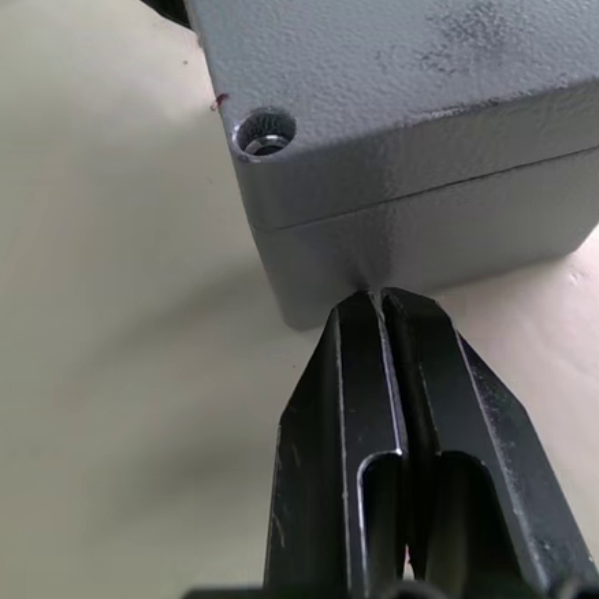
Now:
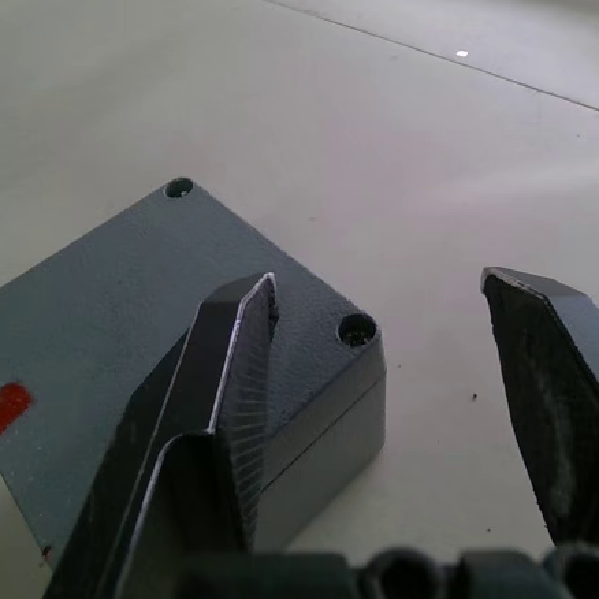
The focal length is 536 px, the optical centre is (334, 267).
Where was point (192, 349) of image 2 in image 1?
on the gripper
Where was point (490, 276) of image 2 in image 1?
on the gripper
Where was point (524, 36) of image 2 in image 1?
out of view
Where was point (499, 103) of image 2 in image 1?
out of view
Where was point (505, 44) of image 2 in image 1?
out of view
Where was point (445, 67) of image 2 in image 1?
out of view
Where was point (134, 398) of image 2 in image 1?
on the gripper
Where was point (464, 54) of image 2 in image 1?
out of view
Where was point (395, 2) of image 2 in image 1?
out of view
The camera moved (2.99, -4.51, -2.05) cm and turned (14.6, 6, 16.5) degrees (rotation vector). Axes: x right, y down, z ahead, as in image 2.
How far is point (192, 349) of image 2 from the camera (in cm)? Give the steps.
Same point in image 1: it moves with the camera, so can't triangulate
Estimated depth ≈ 8.1 cm
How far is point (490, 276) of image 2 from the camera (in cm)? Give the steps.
Same point in image 1: it moves with the camera, so can't triangulate
Estimated depth ≈ 11.4 cm
